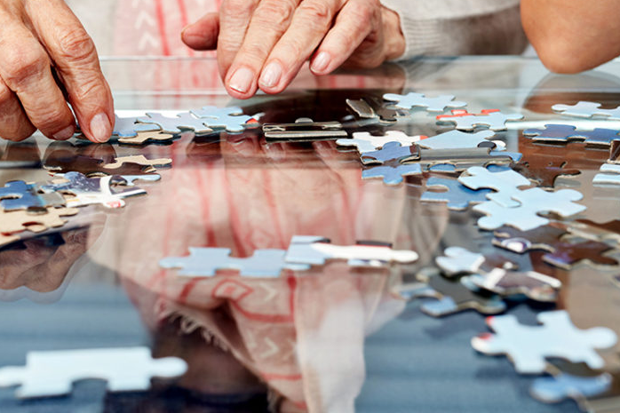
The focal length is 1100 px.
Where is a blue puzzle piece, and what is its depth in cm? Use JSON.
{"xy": [454, 193], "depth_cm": 42.1}
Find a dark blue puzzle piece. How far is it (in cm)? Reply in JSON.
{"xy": [575, 134], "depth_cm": 48.6}
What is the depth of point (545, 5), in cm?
65.4
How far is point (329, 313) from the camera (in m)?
0.34
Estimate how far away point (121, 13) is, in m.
0.76
